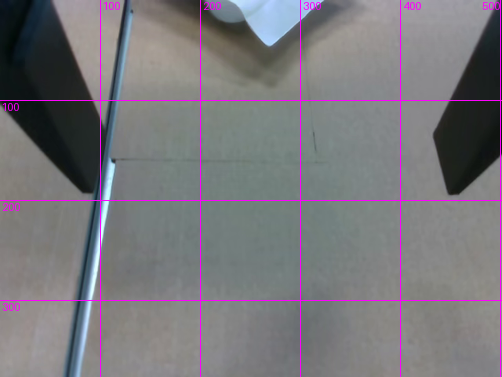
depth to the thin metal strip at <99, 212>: 15.6 centimeters
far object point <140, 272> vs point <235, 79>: point <235, 79>
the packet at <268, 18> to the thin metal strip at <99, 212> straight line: 9.4 centimeters
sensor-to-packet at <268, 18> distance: 18.3 centimeters
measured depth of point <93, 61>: 19.3 centimeters
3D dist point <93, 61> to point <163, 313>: 10.8 centimeters
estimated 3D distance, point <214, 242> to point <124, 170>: 4.1 centimeters
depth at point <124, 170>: 16.6 centimeters
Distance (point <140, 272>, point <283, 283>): 4.3 centimeters
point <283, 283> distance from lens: 14.7 centimeters
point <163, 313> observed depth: 13.9 centimeters
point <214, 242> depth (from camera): 15.3 centimeters
